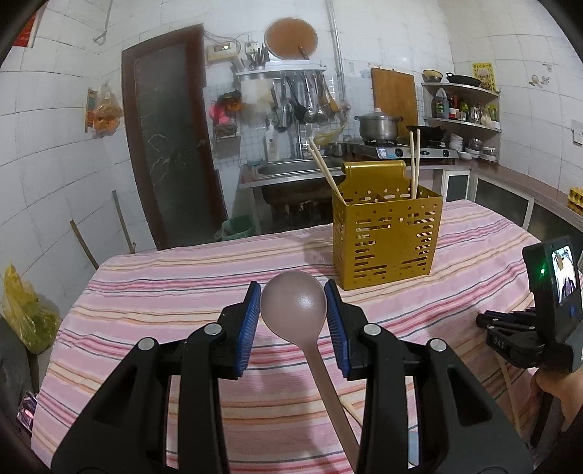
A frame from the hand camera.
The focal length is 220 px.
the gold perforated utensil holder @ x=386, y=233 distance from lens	0.276 metres
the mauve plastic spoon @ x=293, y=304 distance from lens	0.106 metres
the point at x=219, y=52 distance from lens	1.073 metres
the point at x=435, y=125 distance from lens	1.545 metres
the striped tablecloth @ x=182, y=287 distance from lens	0.334 metres
